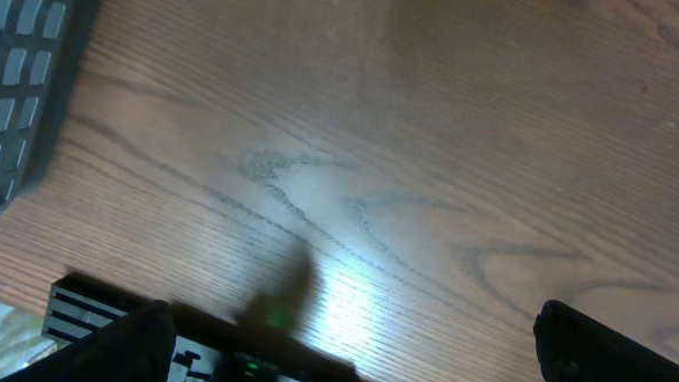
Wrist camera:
At what distance from the camera does the point at 479,291 appear? Reply in plain English.
Answer:
Roughly 34.3 centimeters.
At what distance from the camera does the point at 49,120 appear? Reply in plain English.
Answer:
Roughly 33.1 centimeters.
At what distance from the camera does the point at 555,94 appear? Reply in plain English.
Answer:
Roughly 30.1 centimeters.
